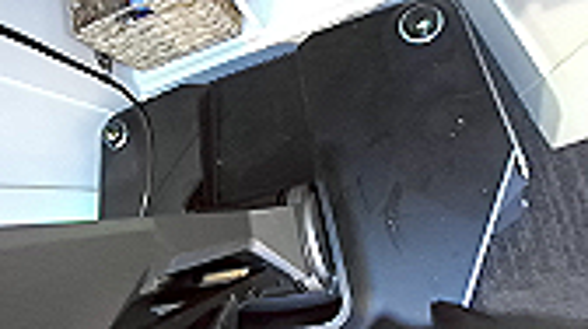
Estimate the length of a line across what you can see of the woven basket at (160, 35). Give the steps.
True size ~ 32.5 cm
Endpoints: (78, 35), (232, 35)
Size in the image = 232 - 78 = 154 px
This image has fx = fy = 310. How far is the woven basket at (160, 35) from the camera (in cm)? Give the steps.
Depth = focal length * true size / size in the image = 310 * 32.5 / 154 = 65.4 cm
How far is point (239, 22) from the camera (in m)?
0.710
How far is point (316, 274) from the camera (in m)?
0.334
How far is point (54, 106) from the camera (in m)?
0.604
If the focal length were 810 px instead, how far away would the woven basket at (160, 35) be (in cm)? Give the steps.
Depth = focal length * true size / size in the image = 810 * 32.5 / 154 = 170.9 cm
